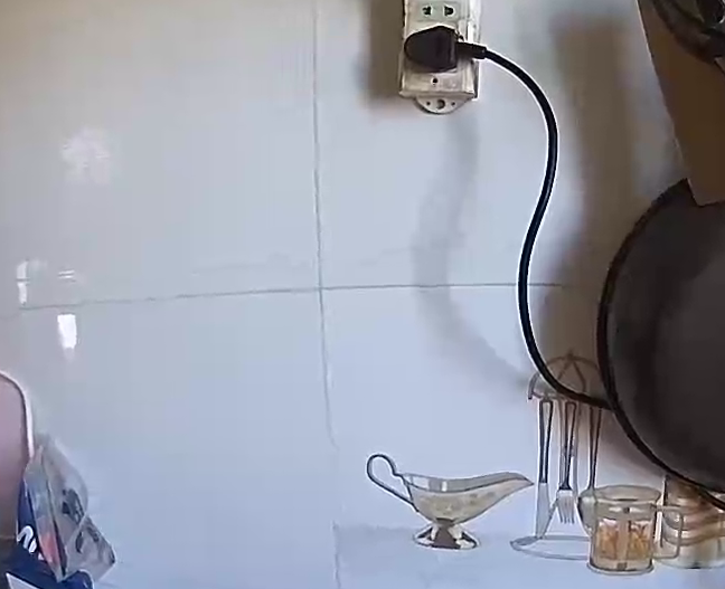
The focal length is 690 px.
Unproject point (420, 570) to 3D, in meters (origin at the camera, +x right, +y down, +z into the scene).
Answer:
(0.048, 0.233, 0.551)

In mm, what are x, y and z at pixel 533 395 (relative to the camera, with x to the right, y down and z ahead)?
(131, 76, 517)

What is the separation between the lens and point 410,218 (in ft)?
1.770

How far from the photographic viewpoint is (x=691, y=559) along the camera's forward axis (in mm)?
481

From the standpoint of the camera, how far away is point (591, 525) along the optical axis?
0.506 meters

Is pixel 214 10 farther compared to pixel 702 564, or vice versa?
pixel 214 10

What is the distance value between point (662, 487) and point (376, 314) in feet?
0.873

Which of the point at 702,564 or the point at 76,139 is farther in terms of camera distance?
the point at 76,139

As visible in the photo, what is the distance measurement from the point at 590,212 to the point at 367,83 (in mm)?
203

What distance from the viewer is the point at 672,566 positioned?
0.486 m

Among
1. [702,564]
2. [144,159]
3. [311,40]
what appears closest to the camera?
[702,564]

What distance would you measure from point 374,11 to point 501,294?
25.5 centimetres

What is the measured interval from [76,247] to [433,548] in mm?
438

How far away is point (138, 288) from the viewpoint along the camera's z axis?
0.618 meters

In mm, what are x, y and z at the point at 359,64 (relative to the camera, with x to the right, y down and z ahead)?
(-4, -189, 545)

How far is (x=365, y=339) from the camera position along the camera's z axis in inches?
21.86

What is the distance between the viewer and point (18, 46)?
0.654 m

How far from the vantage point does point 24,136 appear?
65.4 centimetres

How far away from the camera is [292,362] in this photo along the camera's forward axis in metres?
0.575

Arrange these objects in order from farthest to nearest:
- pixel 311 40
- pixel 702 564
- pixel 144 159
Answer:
pixel 144 159 > pixel 311 40 > pixel 702 564

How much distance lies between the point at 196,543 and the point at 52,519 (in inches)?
5.79

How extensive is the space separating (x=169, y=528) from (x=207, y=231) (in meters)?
0.284

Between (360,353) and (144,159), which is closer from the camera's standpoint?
(360,353)
